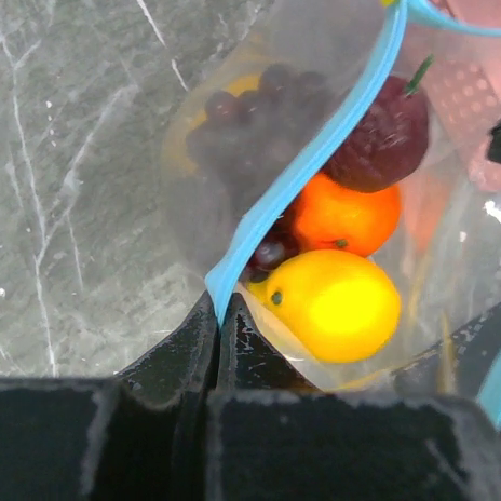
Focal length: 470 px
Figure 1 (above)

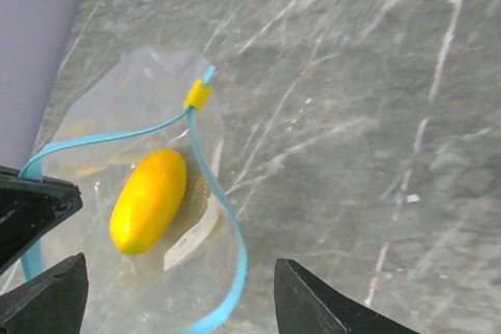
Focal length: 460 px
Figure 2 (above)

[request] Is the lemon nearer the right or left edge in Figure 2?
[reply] left
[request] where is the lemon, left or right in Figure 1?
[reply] right
